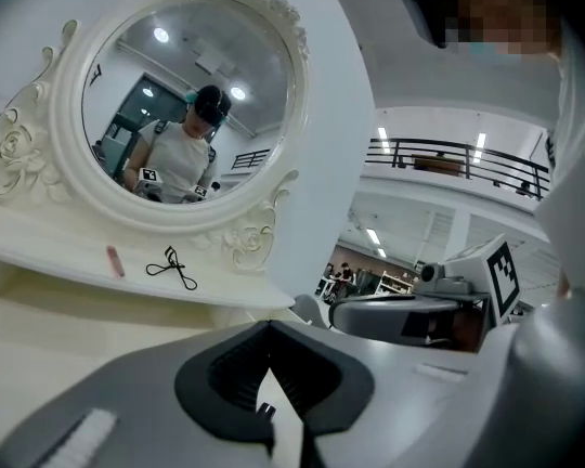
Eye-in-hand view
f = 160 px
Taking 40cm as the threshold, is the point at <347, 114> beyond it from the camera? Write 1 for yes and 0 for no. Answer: 1
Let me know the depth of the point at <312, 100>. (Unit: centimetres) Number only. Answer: 46.3
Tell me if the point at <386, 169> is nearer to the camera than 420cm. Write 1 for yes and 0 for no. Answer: 1
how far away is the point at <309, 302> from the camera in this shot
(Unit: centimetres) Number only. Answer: 77.6
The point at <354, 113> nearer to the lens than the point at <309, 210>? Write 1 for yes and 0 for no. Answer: 0
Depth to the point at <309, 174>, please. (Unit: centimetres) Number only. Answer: 55.3
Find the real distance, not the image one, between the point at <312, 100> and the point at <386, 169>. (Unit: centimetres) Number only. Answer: 285.0
